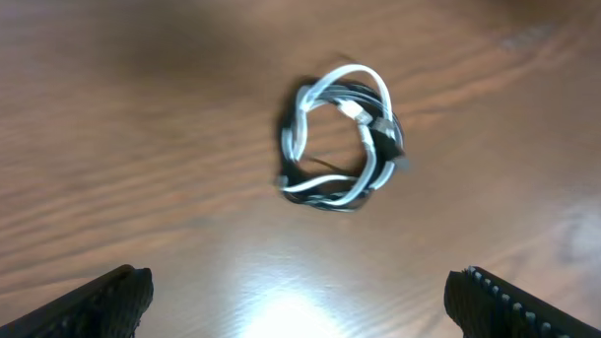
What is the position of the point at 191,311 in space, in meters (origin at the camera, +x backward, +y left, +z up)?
(-0.272, 0.093, -0.122)

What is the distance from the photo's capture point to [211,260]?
0.912 ft

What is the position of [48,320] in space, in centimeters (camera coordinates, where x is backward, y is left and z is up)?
(-6.1, 4.9, -2.9)

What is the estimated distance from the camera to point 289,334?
29.0 cm

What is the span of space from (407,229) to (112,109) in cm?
29.3

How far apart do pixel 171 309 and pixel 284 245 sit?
0.357 ft

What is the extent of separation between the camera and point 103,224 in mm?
260

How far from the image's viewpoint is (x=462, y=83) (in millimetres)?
350

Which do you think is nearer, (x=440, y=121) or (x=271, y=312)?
(x=271, y=312)

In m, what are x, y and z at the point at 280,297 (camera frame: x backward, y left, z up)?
(-0.290, 0.018, -0.117)

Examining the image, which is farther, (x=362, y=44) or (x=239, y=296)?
(x=362, y=44)

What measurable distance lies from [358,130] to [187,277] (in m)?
0.207

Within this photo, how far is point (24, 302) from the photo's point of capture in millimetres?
244

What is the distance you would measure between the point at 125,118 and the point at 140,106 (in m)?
0.016

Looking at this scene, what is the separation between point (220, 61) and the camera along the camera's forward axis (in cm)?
29.0

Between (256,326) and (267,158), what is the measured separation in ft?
0.497

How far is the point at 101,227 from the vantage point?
0.851 feet

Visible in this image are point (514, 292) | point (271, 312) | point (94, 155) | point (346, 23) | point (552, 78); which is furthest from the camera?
point (552, 78)

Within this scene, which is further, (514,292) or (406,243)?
(406,243)

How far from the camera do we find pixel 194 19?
0.287 metres

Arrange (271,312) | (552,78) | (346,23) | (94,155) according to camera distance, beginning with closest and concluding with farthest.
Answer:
1. (94,155)
2. (271,312)
3. (346,23)
4. (552,78)

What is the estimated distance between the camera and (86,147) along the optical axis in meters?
0.260

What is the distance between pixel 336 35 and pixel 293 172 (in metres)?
0.145
